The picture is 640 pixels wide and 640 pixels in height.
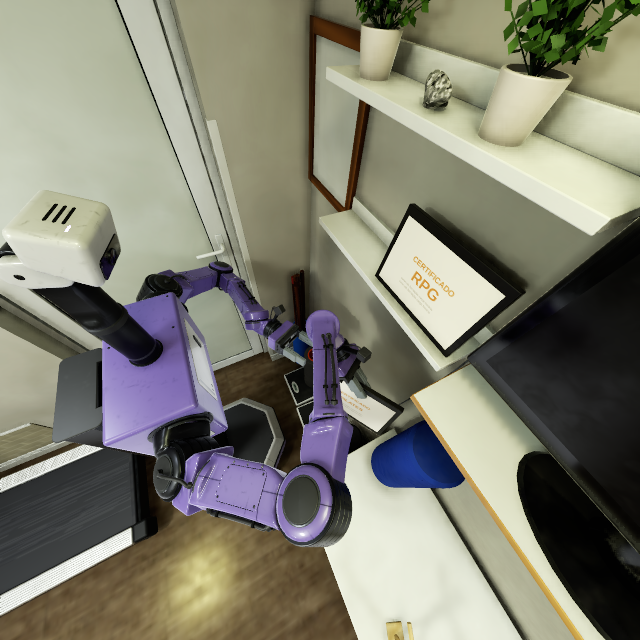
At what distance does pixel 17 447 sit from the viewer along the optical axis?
4.569ft

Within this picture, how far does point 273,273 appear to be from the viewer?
1256 mm

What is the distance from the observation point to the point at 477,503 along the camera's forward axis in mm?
709

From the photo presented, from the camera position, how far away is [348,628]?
1202 millimetres

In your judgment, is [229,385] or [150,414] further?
[229,385]

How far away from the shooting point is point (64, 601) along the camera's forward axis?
120.7cm

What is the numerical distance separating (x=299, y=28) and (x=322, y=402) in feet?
3.033

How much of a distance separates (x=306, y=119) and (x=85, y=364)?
3.083 feet

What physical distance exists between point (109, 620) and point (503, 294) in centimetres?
214.0

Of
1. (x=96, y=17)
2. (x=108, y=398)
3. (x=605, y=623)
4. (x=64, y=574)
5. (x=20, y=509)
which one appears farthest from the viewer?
(x=20, y=509)

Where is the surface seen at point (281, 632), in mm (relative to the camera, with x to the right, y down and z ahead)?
(-188, 1522, 1185)

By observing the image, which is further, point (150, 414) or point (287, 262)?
point (287, 262)

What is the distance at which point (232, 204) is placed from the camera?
894 mm

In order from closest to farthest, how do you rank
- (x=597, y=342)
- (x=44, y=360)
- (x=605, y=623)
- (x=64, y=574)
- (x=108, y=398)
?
(x=597, y=342) < (x=605, y=623) < (x=108, y=398) < (x=44, y=360) < (x=64, y=574)

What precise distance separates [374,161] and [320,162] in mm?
300

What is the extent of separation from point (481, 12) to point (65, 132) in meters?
0.968

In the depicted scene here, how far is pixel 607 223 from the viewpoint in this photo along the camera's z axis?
209 mm

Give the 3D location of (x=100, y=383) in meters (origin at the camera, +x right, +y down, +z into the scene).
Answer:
(-0.612, 0.177, 0.678)

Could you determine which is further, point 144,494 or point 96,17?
point 144,494

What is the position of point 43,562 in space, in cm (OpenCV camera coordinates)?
(-132.0, 115.8, 116.1)

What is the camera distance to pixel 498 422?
423 millimetres

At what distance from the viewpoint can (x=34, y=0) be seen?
50.4 cm

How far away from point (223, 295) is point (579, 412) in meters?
1.389
